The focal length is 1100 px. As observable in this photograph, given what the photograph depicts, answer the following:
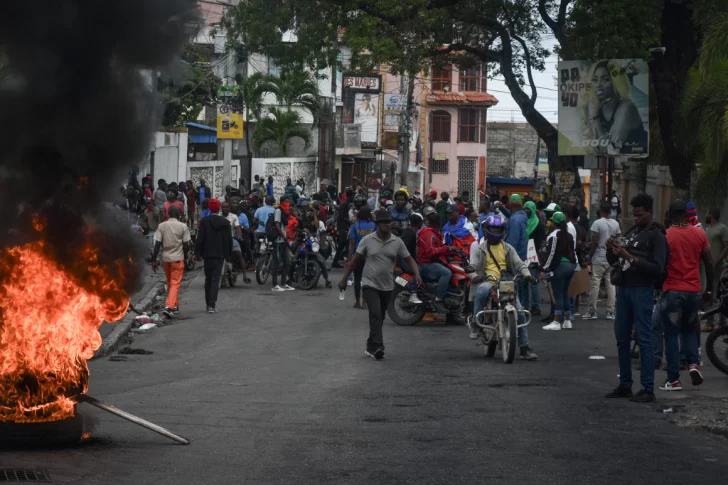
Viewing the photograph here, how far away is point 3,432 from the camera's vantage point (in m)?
7.53

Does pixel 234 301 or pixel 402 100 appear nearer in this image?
pixel 234 301

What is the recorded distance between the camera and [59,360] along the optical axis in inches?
309

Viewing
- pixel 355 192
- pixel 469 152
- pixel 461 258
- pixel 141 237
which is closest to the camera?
pixel 141 237

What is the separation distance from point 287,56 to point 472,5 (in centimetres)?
465

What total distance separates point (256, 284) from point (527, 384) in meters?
12.3

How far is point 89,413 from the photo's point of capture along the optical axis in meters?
8.09

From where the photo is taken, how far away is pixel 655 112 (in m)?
27.7

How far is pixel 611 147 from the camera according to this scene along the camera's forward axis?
24812mm

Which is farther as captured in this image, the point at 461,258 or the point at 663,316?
the point at 461,258

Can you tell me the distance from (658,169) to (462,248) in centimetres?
1688

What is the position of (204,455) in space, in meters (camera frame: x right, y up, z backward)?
(-1.10, -1.47, -7.56)

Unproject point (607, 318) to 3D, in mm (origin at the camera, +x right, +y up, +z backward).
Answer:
(3895, -1216, -17562)

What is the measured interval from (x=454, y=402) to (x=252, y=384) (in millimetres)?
2218

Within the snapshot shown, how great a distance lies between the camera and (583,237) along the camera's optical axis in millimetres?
18797

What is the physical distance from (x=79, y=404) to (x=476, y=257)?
21.1ft

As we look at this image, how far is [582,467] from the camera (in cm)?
740

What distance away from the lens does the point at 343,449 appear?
786 cm

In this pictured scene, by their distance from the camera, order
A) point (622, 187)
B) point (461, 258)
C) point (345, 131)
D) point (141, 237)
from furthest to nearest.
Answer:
point (345, 131), point (622, 187), point (461, 258), point (141, 237)

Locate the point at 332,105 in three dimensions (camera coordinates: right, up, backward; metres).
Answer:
(-1.60, 6.96, -55.75)

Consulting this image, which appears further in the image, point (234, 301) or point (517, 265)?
point (234, 301)

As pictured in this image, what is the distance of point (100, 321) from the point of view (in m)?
8.26

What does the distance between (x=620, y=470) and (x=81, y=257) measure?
4.12m
